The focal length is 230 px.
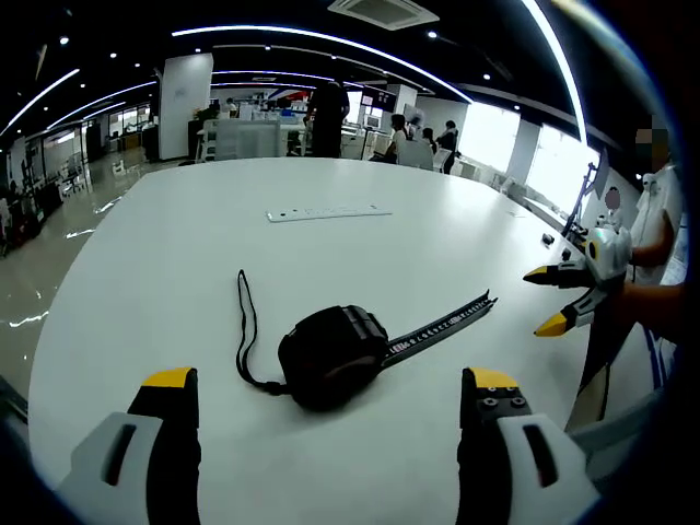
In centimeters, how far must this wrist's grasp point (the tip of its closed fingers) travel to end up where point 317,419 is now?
8.9

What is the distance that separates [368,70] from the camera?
15.844 feet

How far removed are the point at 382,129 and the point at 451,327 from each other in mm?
4395

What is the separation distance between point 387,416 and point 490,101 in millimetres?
6829

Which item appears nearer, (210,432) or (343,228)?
(210,432)

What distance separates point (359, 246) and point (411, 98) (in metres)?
7.850

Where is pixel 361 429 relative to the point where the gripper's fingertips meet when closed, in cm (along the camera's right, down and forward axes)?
(1.5, 8.0, 4.8)

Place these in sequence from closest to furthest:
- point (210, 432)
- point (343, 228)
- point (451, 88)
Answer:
point (210, 432) → point (343, 228) → point (451, 88)

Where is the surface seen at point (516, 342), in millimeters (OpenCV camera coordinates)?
(270, 113, 263)

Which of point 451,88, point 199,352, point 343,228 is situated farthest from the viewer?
point 451,88

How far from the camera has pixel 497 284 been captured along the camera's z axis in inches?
15.06

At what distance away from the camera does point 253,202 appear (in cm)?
48.5

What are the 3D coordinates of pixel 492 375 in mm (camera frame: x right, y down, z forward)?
(77, 54, 88)

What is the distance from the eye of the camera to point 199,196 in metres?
0.484

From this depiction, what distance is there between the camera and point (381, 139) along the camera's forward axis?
12.863 feet

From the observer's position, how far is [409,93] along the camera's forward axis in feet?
18.128

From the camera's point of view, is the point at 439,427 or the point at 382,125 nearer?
the point at 439,427

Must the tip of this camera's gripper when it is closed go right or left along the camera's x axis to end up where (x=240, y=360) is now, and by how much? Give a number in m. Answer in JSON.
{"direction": "left", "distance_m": 0.101}

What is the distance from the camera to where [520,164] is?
366.5cm

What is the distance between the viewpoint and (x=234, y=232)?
0.373 meters

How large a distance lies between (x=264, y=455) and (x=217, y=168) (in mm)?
856

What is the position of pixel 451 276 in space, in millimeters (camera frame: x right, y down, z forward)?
(196, 13, 375)

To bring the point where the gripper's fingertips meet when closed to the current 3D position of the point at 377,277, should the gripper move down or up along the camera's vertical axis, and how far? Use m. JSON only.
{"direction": "up", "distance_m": 0.046}

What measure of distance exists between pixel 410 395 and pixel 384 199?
1.813 ft

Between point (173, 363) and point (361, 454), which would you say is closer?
point (361, 454)

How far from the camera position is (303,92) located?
5.093 metres

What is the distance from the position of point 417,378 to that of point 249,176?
0.691 metres
